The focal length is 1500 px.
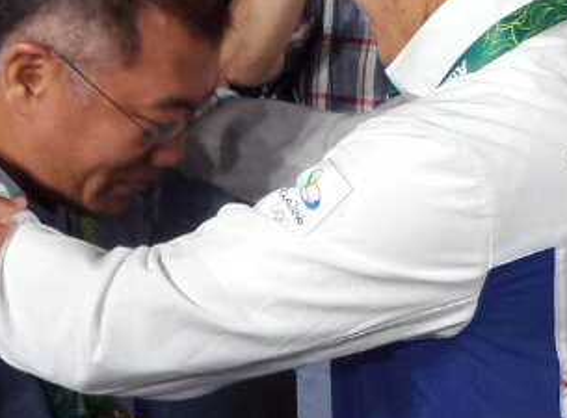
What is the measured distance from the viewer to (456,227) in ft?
4.55

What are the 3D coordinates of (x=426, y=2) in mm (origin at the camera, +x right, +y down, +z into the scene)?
(150, -216, 1577)

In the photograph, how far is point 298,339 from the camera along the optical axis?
4.60ft

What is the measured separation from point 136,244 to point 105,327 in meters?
1.07

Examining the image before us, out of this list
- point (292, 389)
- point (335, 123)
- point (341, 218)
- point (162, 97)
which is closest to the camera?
point (341, 218)

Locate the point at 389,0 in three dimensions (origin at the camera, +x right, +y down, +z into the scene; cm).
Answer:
(11, -22, 160)

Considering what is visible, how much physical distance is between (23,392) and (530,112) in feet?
2.09

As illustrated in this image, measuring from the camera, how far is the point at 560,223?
1445 millimetres

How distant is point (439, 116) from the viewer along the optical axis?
4.65 feet

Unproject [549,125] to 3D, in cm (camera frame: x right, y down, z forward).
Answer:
(25, -8, 143)

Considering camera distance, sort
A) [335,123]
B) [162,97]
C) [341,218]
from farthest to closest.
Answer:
[335,123]
[162,97]
[341,218]

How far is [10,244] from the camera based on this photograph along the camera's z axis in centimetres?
139

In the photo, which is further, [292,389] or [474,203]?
[292,389]

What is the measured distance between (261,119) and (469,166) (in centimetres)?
73

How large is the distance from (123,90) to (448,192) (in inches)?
17.0

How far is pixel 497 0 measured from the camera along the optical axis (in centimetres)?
152

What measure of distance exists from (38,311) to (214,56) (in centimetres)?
48

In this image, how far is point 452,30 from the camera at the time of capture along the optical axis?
1.54 meters

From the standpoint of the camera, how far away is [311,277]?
4.51 feet

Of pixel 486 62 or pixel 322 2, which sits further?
pixel 322 2

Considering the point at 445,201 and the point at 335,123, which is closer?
the point at 445,201

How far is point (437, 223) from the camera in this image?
54.2 inches

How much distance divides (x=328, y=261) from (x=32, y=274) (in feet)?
0.89
